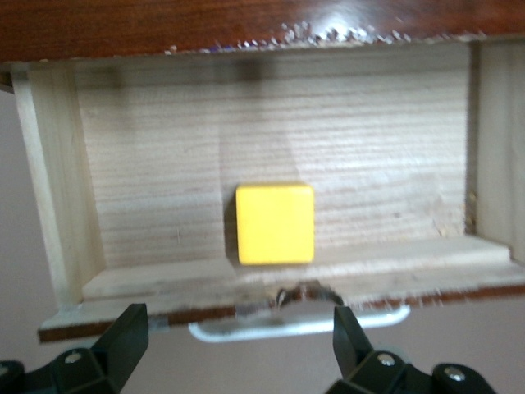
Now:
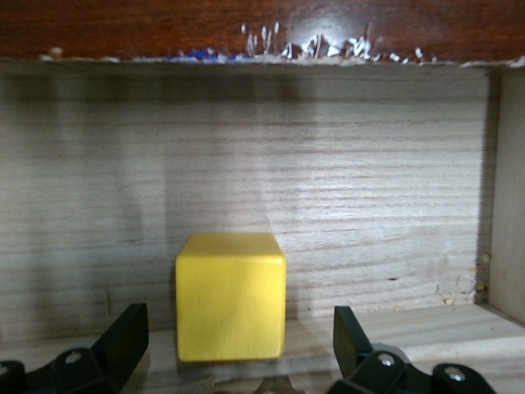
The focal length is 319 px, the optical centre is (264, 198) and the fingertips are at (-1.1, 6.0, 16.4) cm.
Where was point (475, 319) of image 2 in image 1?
[463, 243]
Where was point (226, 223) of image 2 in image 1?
[266, 174]
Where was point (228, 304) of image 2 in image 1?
[274, 221]
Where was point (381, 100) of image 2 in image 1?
[383, 73]
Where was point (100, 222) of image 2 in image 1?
[172, 176]
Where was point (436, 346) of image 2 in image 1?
[429, 258]
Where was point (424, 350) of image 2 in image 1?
[420, 261]
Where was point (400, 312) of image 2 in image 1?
[404, 242]
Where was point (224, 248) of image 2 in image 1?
[268, 184]
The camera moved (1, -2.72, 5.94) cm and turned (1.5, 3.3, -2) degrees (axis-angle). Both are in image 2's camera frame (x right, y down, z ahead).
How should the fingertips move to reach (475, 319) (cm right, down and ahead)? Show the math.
Match in image 1: (463, 243)
Lens distortion: small
With the camera's turn undone = (463, 243) rotated by (-1.5, -3.3, 2) degrees = (437, 256)
Shift in y = 256 - 319 = -63 px
Pixels from centre = 256 - 198 = 58 px
Depth = (focal length * move down - pixels from centre * move ahead) / shift = (319 * (-2.72) - 58 * 5.94) / (-63) = (-867.68 - 344.52) / (-63) = -1212.2 / (-63) = 19.2 cm
Right of the camera ~ 12.9 cm
Down from the camera ~ 7.4 cm
From the fingertips = (right, down, depth) - fingertips = (12.9, 7.4, 19.2) - (-1.1, 6.0, 16.4) = (14.0, 1.4, 2.8) cm
If I closed now, would that point be between the fingertips? no
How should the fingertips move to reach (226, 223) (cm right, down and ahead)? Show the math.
Match in image 1: (266, 174)
Lens distortion: small
With the camera's turn undone = (266, 174) rotated by (-1.5, -3.3, 2) degrees = (248, 182)
Shift in y = 182 - 223 = -41 px
Pixels from centre = 182 - 198 = -16 px
Depth = (focal length * move down - pixels from centre * move ahead) / shift = (319 * (-2.72) - (-16) * 5.94) / (-41) = (-867.68 - (-95.04)) / (-41) = -772.64 / (-41) = 18.8 cm
Right of the camera = (x - centre x) * depth / focal length = (226 - 264) * 18.8 / 319 = -2.2 cm
Down from the camera = (y - centre y) * depth / focal length = (223 - 198) * 18.8 / 319 = 1.5 cm
From the fingertips = (right, down, depth) - fingertips = (-2.2, 1.5, 18.8) - (-1.1, 6.0, 16.4) = (-1.1, -4.5, 2.4) cm
If I closed now, would that point be between the fingertips? no
